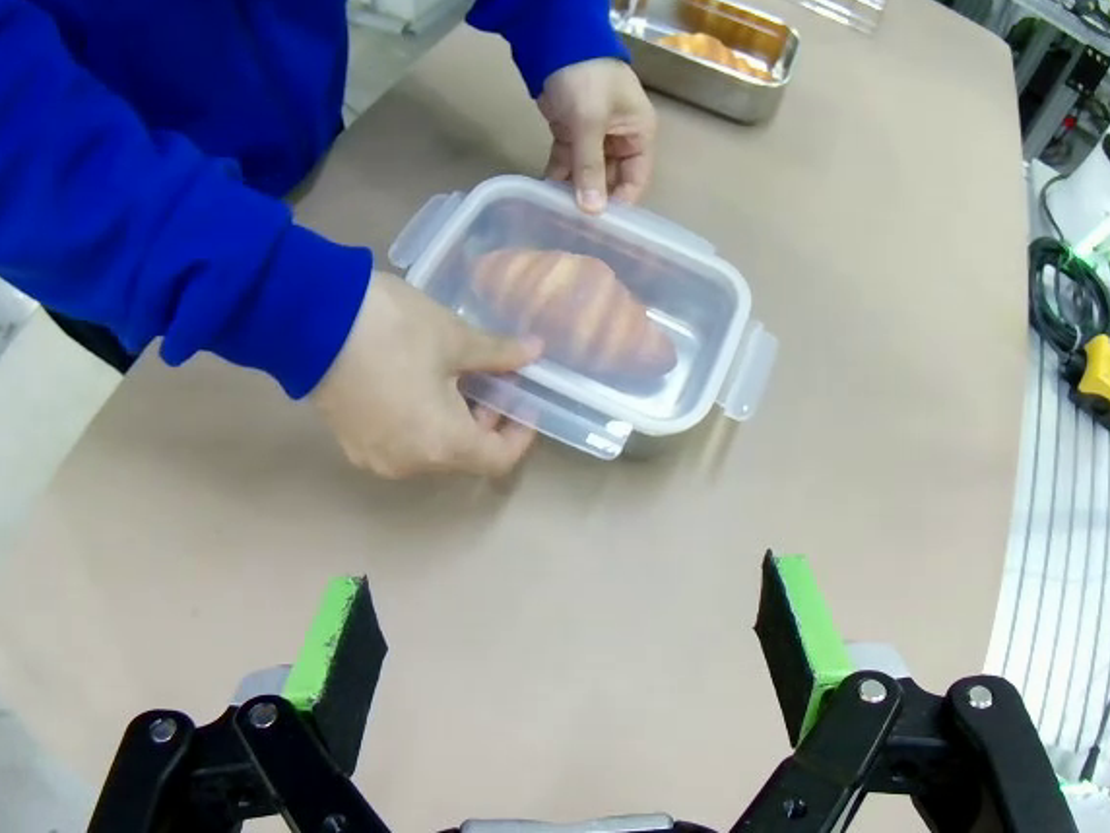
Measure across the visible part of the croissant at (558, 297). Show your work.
True span ~ 13.8 cm
Edges: (488, 255), (672, 367)
Apparent span = sqrt((672 - 488)**2 + (367 - 255)**2) = 215 px
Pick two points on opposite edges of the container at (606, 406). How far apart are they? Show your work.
True span ~ 25.1 cm
Edges: (398, 236), (761, 395)
Apparent span = sqrt((761 - 398)**2 + (395 - 236)**2) = 396 px
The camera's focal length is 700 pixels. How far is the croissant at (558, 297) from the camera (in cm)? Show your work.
Depth = focal length * true span / apparent span = 700 * 13.8 / 215 = 44.9 cm
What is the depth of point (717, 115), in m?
0.598
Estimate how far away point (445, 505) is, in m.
0.398
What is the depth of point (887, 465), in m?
0.440
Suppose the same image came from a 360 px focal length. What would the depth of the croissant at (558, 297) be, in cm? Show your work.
Depth = focal length * true span / apparent span = 360 * 13.8 / 215 = 23.1 cm
